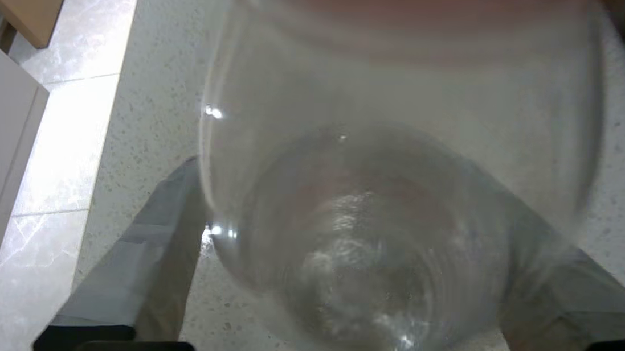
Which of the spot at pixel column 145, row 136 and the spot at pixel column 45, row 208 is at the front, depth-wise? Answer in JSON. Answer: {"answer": "spot at pixel column 145, row 136"}
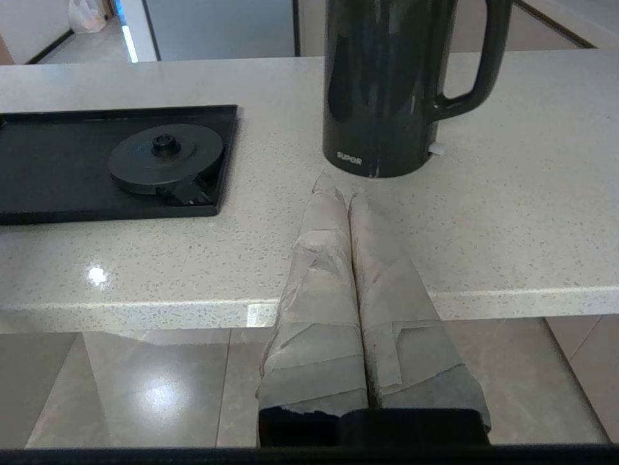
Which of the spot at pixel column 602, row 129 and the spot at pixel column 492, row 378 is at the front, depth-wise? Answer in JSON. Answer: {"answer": "spot at pixel column 602, row 129"}
